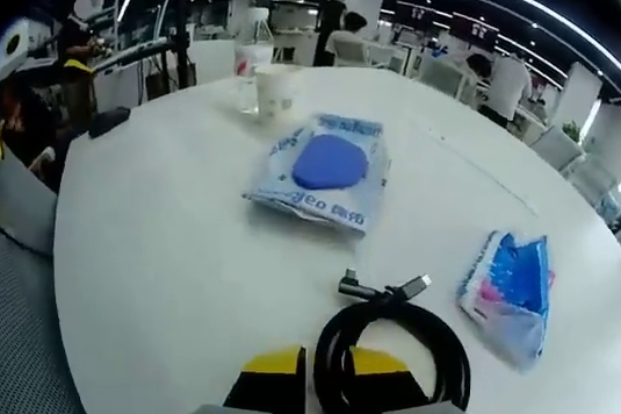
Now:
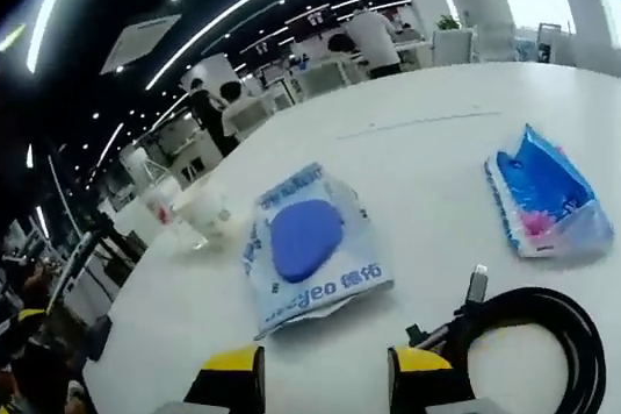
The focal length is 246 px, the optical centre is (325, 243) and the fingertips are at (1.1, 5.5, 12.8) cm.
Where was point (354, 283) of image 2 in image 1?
[340, 214]
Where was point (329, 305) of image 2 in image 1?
[311, 214]
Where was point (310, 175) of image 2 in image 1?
[370, 129]
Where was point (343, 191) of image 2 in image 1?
[382, 157]
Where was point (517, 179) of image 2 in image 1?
[504, 260]
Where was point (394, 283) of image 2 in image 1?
[364, 237]
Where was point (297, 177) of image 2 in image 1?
[360, 123]
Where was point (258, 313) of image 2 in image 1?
[258, 183]
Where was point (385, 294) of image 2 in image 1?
[353, 240]
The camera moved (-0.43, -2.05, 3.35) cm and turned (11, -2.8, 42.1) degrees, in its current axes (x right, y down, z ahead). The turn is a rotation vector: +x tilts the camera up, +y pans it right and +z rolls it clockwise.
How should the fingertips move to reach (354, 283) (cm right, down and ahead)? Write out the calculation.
Match in image 1: (340, 214)
Lens distortion: small
With the camera's turn undone = (340, 214) rotated by (-11, 2.8, -42.1) degrees = (344, 250)
Shift in y = 250 - 283 = -33 px
Pixels from centre = 250 - 243 = 7 px
Depth = (focal length * move down - pixels from centre * move ahead) / shift = (246 * (-2.05) - 7 * 3.35) / (-33) = (-504.3 - 23.45) / (-33) = -527.75 / (-33) = 16.0 cm
Right of the camera = (x - centre x) * depth / focal length = (354 - 325) * 16.0 / 246 = 1.9 cm
Down from the camera = (y - centre y) * depth / focal length = (283 - 243) * 16.0 / 246 = 2.6 cm
From the fingertips = (right, down, depth) - fingertips = (1.9, 2.6, 16.0) - (1.1, 5.5, 12.8) = (0.8, -2.9, 3.2) cm
Between the fingers? no
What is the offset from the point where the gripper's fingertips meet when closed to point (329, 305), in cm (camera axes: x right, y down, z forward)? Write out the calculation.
Match in image 1: (311, 214)
Lens distortion: small
With the camera's turn undone = (311, 214) rotated by (-11, 2.8, -42.1) degrees = (323, 270)
Shift in y = 270 - 305 = -35 px
Pixels from centre = 270 - 243 = 27 px
Depth = (focal length * move down - pixels from centre * move ahead) / shift = (246 * (-2.05) - 27 * 3.35) / (-35) = (-504.3 - 90.45) / (-35) = -594.75 / (-35) = 17.0 cm
Right of the camera = (x - centre x) * depth / focal length = (329 - 325) * 17.0 / 246 = 0.3 cm
Down from the camera = (y - centre y) * depth / focal length = (305 - 243) * 17.0 / 246 = 4.3 cm
From the fingertips = (right, down, depth) - fingertips = (0.3, 4.3, 17.0) - (1.1, 5.5, 12.8) = (-0.8, -1.2, 4.2) cm
Between the fingers? no
